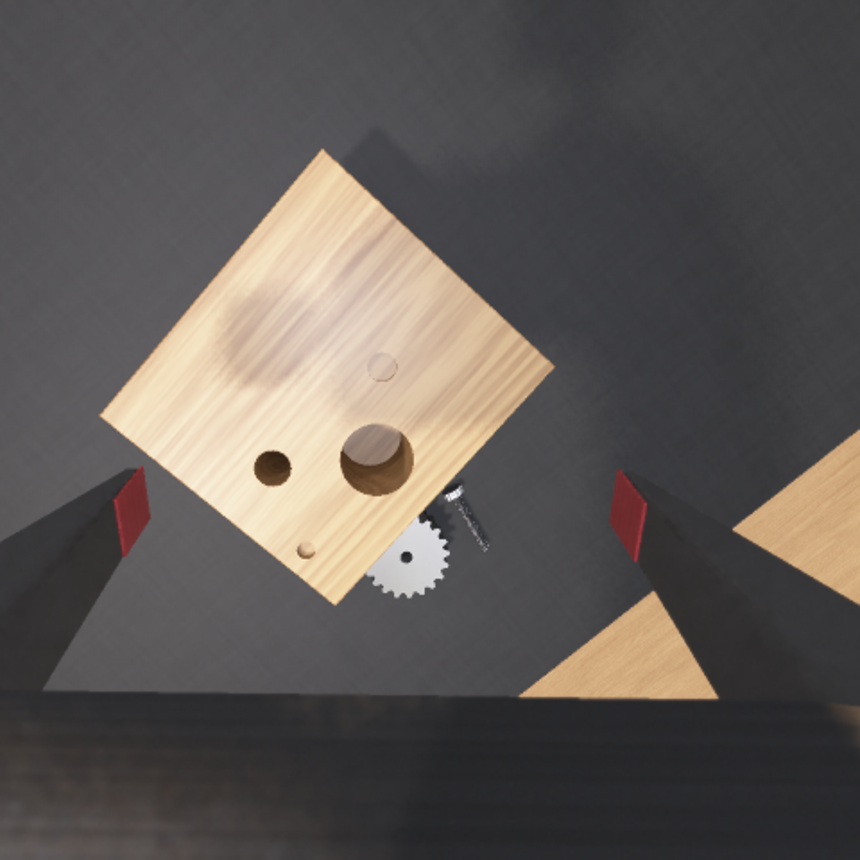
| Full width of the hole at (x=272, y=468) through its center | 13 millimetres |
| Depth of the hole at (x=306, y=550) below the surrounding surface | 4 millimetres |
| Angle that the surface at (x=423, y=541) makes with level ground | 0 degrees |
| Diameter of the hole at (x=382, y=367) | 10 millimetres |
